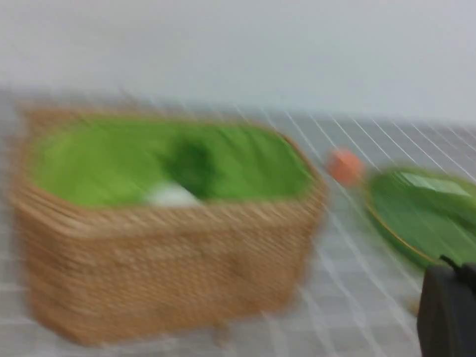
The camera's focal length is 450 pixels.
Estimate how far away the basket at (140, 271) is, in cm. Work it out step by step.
Real span ≈ 24.0 cm
Opposite edges: (13, 217), (307, 258)
Apparent span = sqrt((307 - 13)^2 + (258 - 217)^2) = 297 px
Depth = focal length * real span / apparent span = 450 * 24.0 / 297 = 36.4 cm
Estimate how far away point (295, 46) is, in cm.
78.6
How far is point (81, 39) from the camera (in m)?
0.680
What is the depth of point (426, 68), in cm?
89.9
